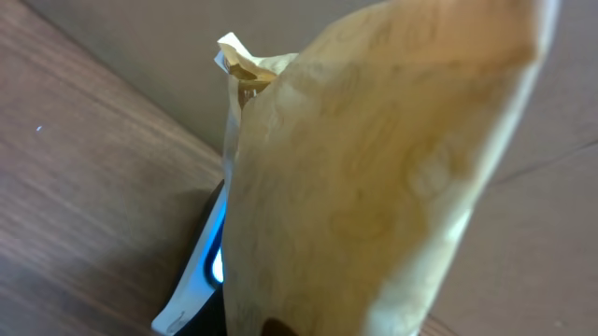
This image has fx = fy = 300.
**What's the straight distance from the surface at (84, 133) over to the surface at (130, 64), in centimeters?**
~8.1cm.

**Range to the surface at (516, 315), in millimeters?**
~317mm.

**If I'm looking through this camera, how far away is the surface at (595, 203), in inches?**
~8.1in.

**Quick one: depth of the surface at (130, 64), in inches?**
~11.1in.

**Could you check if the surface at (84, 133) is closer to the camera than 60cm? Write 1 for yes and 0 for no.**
1

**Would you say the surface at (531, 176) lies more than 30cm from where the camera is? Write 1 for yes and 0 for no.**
0

